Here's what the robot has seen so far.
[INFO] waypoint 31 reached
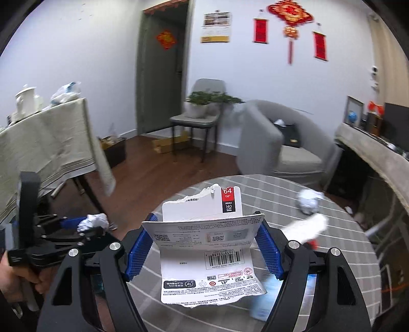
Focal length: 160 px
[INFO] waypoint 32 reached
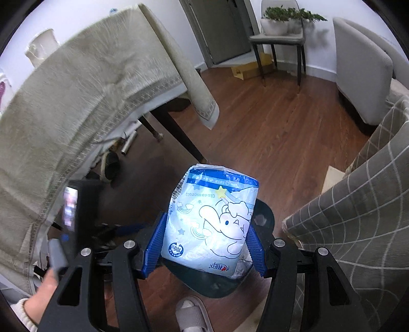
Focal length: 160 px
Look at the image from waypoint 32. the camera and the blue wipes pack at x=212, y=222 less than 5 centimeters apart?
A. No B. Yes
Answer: A.
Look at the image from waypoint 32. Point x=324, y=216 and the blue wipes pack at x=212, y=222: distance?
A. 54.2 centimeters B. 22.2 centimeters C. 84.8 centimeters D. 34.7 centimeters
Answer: B.
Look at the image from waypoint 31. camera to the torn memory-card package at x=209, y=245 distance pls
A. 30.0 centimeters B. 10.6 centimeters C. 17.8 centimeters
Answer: B.
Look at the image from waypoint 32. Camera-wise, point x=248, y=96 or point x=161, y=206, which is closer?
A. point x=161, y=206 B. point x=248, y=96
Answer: A.
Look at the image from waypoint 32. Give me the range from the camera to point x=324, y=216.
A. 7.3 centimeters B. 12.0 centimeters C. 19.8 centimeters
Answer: C.
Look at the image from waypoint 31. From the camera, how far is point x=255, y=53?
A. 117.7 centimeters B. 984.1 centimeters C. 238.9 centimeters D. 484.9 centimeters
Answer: A.
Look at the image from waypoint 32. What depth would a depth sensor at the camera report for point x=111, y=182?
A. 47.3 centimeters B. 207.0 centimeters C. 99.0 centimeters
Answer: C.
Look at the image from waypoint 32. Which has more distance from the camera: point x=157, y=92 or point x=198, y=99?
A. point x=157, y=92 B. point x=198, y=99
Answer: B.
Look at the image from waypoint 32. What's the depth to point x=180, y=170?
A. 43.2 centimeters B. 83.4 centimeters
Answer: B.
